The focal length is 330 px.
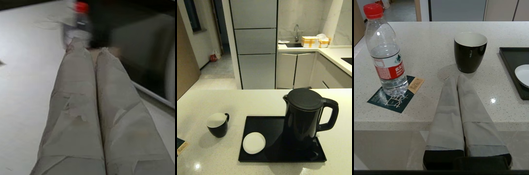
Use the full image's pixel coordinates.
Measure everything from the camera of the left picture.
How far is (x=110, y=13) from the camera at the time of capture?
94.6cm

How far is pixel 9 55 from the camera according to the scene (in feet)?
3.315

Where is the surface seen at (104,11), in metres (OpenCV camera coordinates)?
(0.048, -0.218, 0.959)

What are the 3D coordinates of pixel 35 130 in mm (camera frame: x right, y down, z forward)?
(-116, 96, 739)

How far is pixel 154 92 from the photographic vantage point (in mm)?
907

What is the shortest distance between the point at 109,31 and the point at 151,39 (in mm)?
147

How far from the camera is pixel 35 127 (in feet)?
2.449

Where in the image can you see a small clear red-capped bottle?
(80, 24)

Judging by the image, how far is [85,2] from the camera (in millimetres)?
1002

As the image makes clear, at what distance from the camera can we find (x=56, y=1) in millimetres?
1439

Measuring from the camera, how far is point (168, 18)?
81.9 cm

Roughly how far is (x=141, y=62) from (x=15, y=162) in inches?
17.65

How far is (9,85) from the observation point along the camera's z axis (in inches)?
34.40

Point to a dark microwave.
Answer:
(167, 47)
